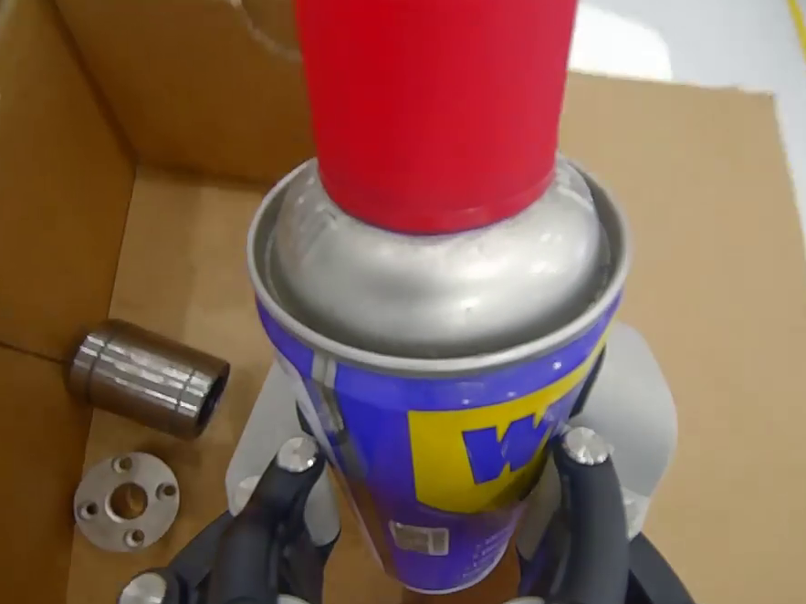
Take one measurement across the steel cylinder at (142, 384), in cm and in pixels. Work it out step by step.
Actual size ≈ 4.7 cm
Edge pixels: (129, 418), (162, 336)
Apparent size = sqrt((162 - 129)^2 + (418 - 336)^2) = 88 px
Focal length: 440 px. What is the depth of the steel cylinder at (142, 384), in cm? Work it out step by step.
Distance from the camera = focal length * actual size / apparent size = 440 * 4.7 / 88 = 23.5 cm
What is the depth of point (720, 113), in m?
0.206
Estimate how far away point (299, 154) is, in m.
0.283
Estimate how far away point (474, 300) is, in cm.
6.3
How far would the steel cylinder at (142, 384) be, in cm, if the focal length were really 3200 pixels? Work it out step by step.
Distance from the camera = focal length * actual size / apparent size = 3200 * 4.7 / 88 = 170.9 cm
